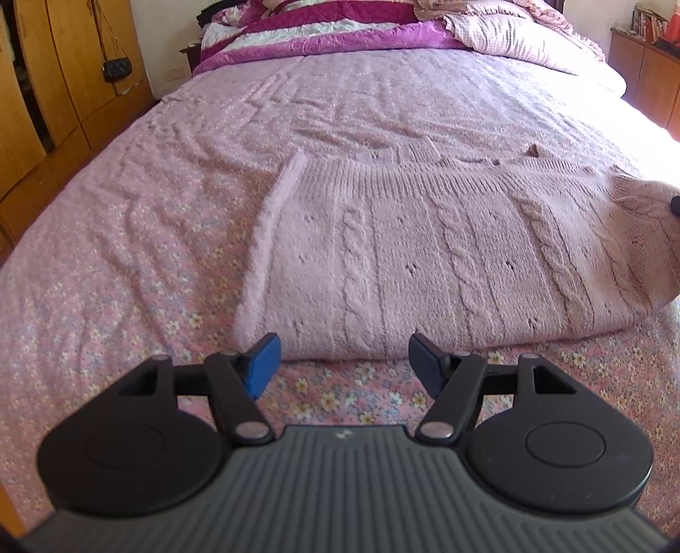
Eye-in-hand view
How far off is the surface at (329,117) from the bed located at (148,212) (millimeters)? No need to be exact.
312 mm
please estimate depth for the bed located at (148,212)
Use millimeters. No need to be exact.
323 mm
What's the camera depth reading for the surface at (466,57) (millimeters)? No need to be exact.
840 mm
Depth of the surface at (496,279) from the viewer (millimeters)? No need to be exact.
208 mm
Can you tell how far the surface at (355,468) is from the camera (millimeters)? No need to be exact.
49 mm
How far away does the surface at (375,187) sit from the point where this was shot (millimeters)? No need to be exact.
281 mm
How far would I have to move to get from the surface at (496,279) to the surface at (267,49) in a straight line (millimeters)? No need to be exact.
1210 mm
